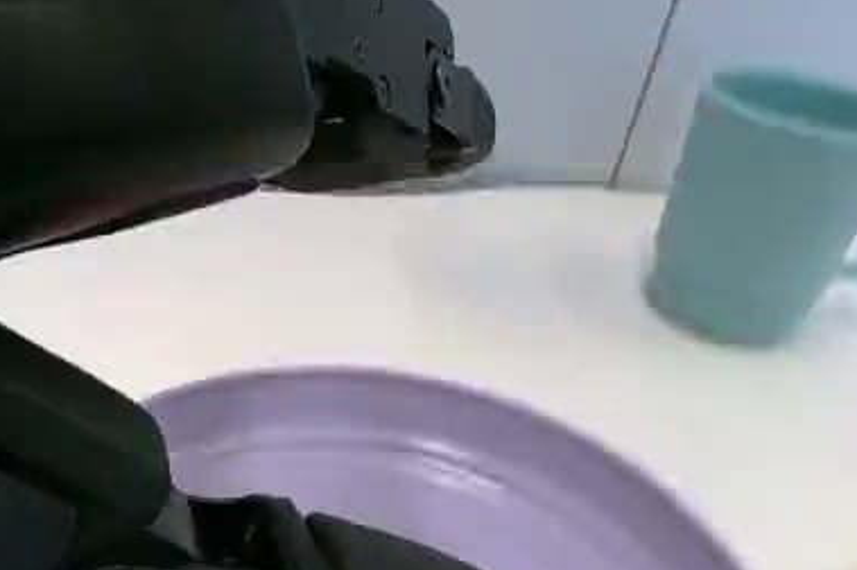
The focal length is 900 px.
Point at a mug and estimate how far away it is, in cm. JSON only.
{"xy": [790, 154], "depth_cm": 30.8}
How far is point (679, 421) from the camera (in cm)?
31.9
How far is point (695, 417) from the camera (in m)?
0.32
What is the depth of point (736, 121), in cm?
31.6
